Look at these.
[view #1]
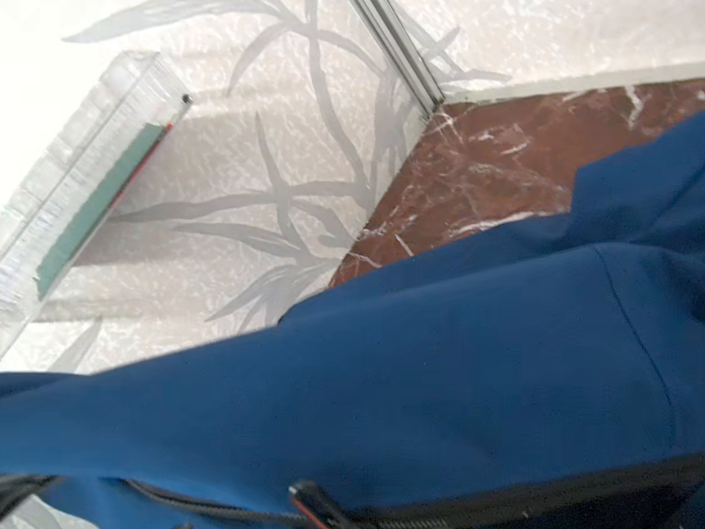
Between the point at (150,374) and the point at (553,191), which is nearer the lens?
The point at (150,374)
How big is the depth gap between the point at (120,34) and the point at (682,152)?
13.2 centimeters
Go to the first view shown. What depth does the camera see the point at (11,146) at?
46.0 centimeters
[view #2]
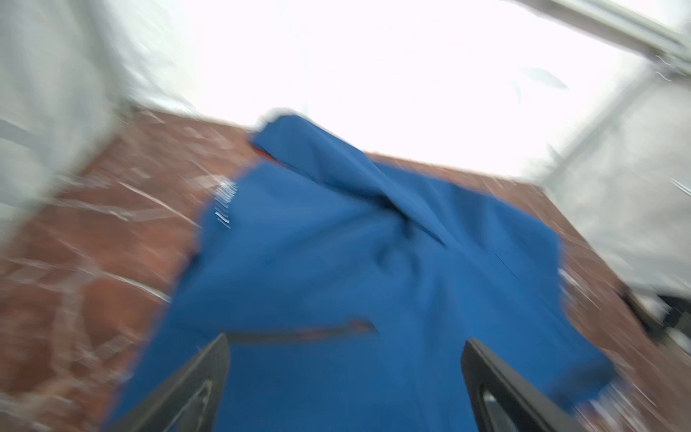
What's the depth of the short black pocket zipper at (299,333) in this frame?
28.6 centimeters
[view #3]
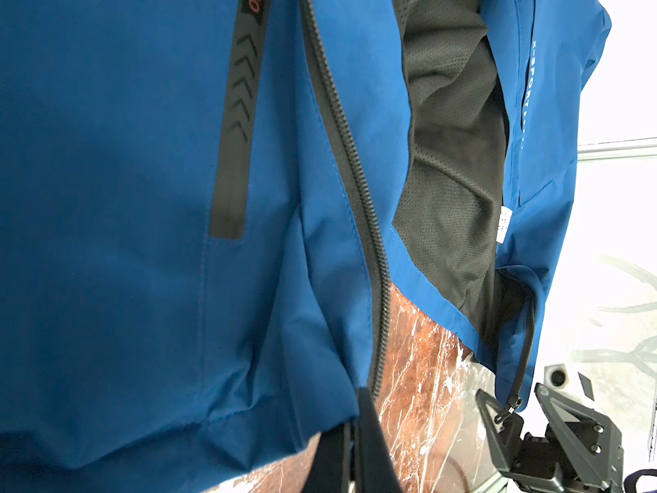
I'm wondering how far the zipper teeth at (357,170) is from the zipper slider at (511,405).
34.4 centimeters
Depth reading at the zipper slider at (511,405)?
30.0 centimeters
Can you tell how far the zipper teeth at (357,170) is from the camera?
10.2 centimeters
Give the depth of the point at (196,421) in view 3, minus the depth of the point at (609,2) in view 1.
-39.8 centimeters
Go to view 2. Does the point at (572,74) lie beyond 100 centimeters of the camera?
No
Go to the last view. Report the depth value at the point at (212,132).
9.4 centimeters
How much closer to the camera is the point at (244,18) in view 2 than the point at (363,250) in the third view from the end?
19.5 centimeters
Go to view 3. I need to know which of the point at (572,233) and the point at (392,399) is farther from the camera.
The point at (572,233)
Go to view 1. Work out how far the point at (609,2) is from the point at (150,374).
59.3 centimeters
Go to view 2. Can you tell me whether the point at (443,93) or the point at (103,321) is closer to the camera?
The point at (103,321)
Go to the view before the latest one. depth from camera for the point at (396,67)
55.6 centimeters
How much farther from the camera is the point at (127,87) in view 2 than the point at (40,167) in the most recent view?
44.3 centimeters
